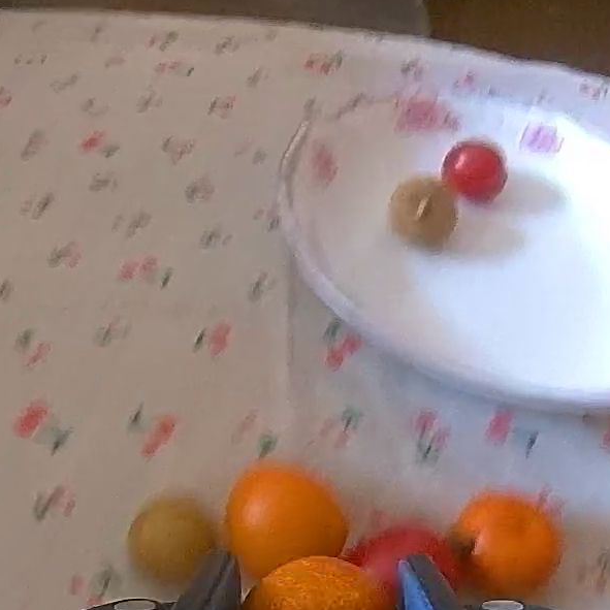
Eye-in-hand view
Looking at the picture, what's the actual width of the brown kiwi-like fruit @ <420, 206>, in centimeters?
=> 2.8 centimeters
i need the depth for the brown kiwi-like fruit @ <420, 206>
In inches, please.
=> 11.6 inches
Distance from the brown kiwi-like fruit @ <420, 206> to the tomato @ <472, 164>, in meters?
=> 0.043 meters
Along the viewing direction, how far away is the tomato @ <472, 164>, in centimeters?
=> 31.9 centimeters
